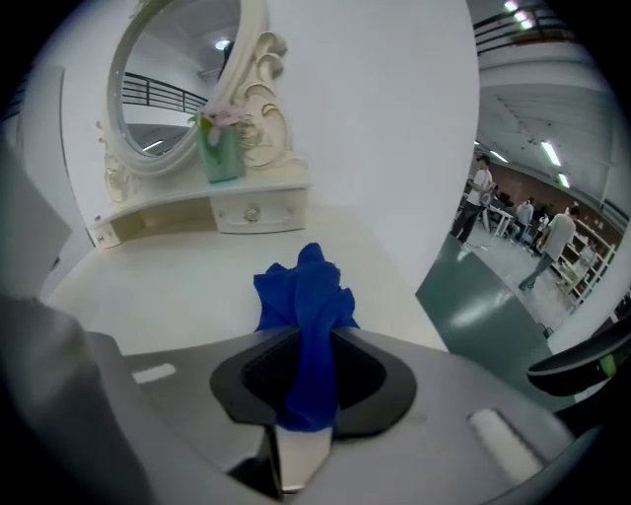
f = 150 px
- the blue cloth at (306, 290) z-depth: 113 mm
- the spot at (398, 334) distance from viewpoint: 120 mm
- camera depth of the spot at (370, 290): 165 mm
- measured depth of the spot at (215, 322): 125 mm
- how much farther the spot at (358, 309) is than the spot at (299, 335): 51 mm
